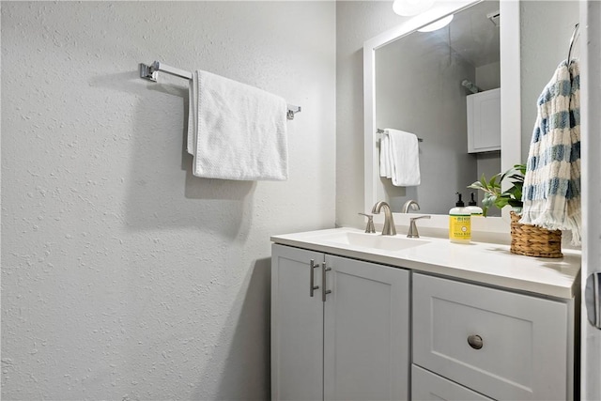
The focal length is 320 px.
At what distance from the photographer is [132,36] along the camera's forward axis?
100 centimetres

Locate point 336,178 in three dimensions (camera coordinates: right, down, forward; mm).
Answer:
(188, -112, 1647)

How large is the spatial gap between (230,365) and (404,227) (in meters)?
0.91

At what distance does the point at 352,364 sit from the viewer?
38.1 inches

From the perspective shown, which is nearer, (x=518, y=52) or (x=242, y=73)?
(x=518, y=52)

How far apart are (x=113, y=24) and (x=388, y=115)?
3.58 feet

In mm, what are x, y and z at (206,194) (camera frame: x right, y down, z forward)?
(-350, -21, 1178)

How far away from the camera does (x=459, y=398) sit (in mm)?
737

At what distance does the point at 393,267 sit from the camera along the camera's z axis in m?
0.87

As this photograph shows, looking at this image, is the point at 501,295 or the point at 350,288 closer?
the point at 501,295

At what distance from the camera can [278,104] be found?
127cm

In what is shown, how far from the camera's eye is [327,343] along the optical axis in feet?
3.41

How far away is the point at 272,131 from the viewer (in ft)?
4.09

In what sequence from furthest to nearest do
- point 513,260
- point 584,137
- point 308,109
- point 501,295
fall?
point 308,109, point 513,260, point 501,295, point 584,137

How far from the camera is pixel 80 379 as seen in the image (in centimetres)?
91

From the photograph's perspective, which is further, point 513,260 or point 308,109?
point 308,109

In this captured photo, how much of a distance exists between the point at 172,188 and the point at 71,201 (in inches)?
11.2

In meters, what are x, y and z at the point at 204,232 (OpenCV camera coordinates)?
(-0.35, 0.12, 1.17)

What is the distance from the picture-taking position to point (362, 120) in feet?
5.06

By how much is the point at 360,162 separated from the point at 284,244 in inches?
23.5

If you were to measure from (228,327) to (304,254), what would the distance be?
0.44 m

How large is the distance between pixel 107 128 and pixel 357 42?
120cm

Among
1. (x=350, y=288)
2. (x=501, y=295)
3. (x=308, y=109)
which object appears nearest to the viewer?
(x=501, y=295)
